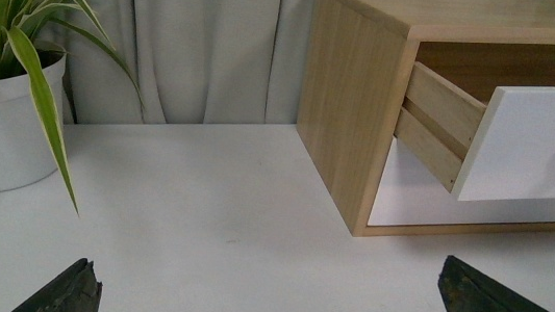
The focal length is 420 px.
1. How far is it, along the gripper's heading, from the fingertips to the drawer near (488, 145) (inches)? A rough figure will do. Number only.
6
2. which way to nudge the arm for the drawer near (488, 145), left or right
right
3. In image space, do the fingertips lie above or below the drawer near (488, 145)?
below
